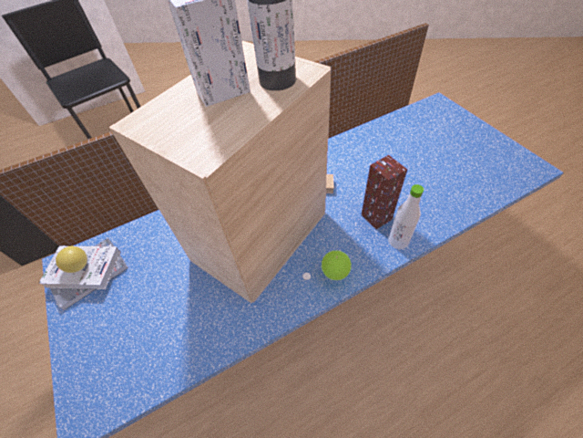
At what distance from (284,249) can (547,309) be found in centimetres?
140.6

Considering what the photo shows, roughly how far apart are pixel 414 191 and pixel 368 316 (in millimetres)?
931

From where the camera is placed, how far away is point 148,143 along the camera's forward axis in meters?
0.566

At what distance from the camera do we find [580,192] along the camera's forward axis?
1.934m

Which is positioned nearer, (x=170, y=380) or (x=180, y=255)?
(x=170, y=380)

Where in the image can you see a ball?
(71, 259)

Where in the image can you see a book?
[88,274]

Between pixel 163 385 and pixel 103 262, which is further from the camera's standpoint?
pixel 103 262

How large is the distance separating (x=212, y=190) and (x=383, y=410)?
4.086 ft

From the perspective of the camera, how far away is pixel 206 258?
2.787 feet

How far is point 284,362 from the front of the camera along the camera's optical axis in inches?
57.40

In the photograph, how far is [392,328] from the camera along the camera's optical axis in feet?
4.994

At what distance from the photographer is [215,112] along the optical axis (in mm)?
610

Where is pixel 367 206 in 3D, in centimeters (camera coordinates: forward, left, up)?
(99.2, -23.0, 3.7)

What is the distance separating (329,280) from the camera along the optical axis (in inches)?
36.28

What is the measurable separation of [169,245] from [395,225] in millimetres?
683

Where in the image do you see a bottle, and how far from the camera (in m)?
[406, 219], 0.860 m

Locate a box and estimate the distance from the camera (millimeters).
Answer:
(383, 191), 884 millimeters

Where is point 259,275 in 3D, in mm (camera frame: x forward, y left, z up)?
(843, 83, -144)

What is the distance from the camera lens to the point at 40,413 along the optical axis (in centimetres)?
139.2
